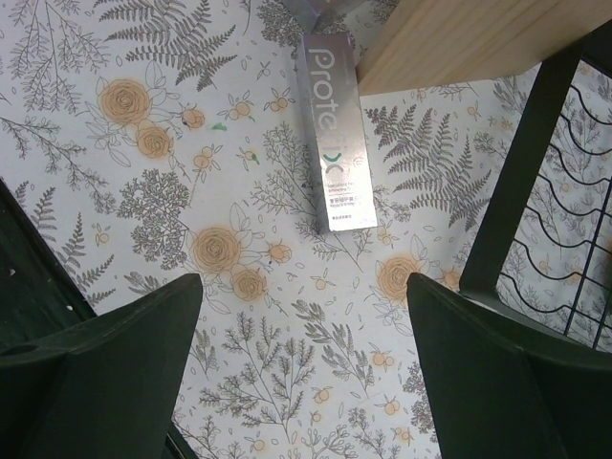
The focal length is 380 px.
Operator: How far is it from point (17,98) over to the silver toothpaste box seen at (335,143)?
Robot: About 26 cm
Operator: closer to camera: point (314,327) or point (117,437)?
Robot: Point (117,437)
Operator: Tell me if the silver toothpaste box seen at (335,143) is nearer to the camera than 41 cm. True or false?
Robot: True
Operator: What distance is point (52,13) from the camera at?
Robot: About 31 cm
